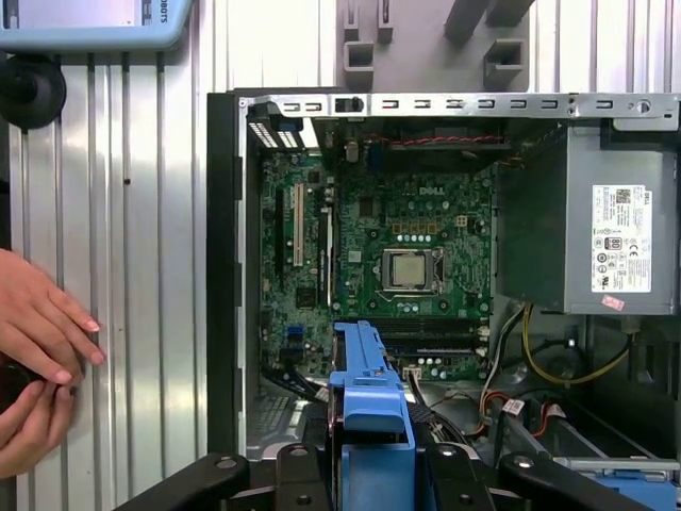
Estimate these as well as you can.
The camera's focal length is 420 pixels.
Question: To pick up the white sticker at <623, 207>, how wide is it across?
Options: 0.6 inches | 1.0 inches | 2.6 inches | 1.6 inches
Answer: 1.6 inches

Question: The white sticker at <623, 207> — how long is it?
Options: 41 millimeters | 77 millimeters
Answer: 77 millimeters

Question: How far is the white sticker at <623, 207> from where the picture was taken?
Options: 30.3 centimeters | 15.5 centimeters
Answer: 30.3 centimeters

